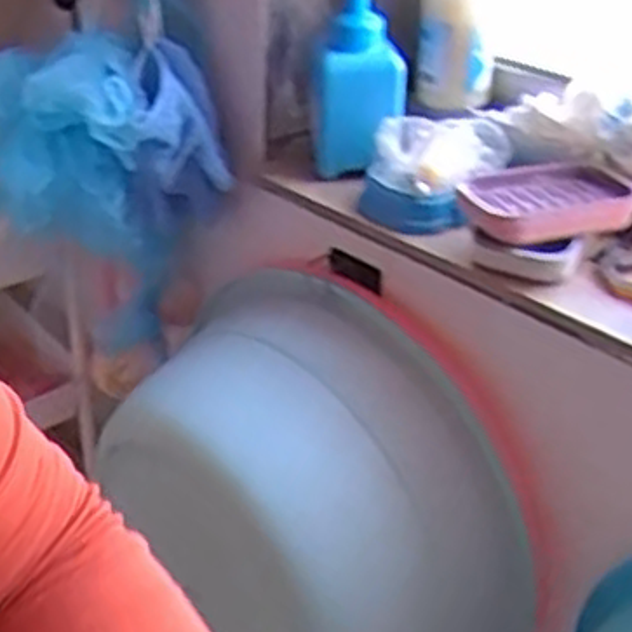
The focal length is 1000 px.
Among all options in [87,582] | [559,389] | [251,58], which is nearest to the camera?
[87,582]

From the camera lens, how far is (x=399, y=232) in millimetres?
762

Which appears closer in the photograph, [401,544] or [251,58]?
[401,544]

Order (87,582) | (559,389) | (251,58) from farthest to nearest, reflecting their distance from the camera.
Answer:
(251,58) → (559,389) → (87,582)

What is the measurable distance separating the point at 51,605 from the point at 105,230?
60.5 cm

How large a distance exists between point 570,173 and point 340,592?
353mm

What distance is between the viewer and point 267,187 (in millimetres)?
857

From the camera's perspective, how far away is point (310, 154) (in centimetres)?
82.9

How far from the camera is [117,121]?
0.800 meters

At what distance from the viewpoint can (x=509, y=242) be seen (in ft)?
2.234

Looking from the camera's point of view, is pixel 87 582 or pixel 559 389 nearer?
pixel 87 582

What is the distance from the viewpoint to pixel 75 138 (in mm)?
836

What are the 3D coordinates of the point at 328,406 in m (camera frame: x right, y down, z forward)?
(0.009, 0.069, 0.759)

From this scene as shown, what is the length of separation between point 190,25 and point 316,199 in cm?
17.9

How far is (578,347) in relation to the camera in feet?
2.258

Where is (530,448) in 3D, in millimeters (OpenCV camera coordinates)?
(163, 101, 765)

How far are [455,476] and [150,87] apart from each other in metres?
0.405

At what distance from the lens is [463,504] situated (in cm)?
71.7

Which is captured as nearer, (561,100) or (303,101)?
(561,100)

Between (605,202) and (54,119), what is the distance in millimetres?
445

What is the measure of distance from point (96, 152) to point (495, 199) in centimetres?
34.2

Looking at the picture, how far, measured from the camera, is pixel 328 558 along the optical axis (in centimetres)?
75.1

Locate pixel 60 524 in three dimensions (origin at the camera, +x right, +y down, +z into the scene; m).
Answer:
(-0.082, 0.067, 0.321)
